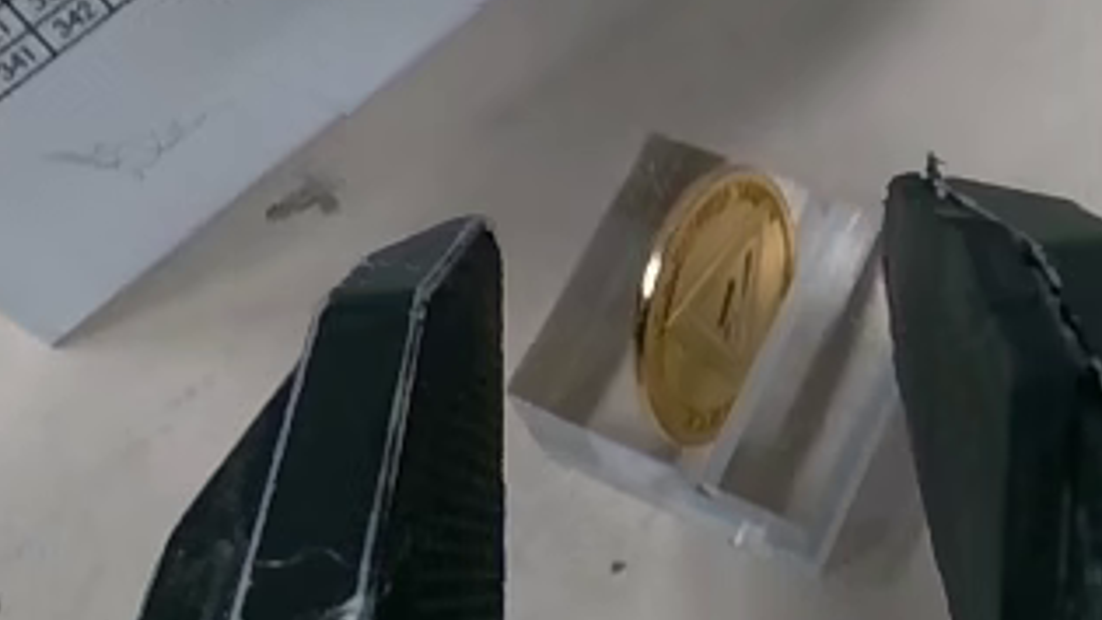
1. How long is the gold coin in actual size?
2.2 centimetres.
